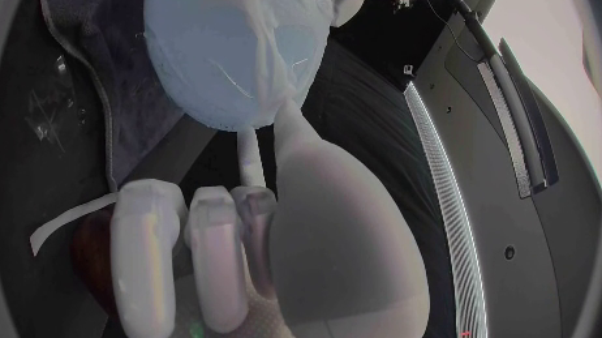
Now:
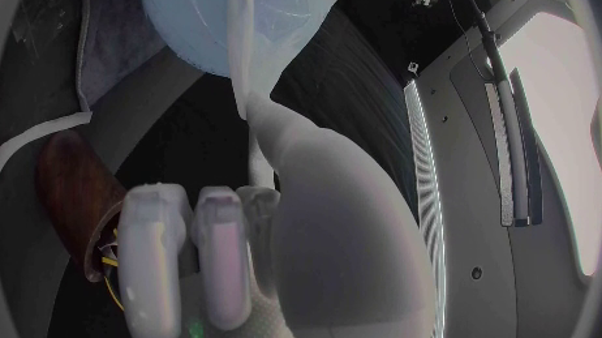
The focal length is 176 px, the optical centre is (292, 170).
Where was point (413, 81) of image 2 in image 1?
[411, 82]
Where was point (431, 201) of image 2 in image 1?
[452, 195]
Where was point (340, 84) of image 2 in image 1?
[342, 109]
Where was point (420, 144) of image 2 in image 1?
[429, 141]
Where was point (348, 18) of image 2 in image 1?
[338, 43]
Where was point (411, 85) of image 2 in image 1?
[409, 87]
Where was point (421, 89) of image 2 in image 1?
[420, 87]
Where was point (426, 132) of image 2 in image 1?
[433, 128]
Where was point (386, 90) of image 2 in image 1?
[387, 100]
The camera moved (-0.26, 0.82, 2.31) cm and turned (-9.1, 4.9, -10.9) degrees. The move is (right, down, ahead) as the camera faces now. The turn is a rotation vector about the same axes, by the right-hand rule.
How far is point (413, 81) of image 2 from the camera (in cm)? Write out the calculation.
Match in image 1: (411, 82)
Lens distortion: too large to triangulate
Depth ≈ 218.7 cm
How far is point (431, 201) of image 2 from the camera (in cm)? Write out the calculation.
Match in image 1: (452, 195)
Lens distortion: too large to triangulate
Depth ≈ 130.7 cm
